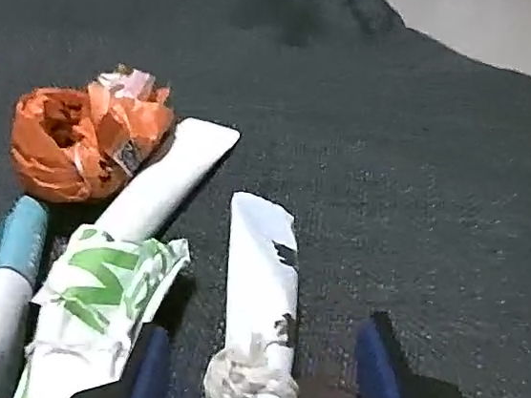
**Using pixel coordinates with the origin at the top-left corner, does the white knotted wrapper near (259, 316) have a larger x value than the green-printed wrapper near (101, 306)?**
yes

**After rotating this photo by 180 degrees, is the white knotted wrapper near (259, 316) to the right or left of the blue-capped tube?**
left

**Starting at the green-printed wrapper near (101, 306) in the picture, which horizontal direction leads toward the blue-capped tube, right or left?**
left

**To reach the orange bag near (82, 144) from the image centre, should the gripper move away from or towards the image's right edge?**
away from

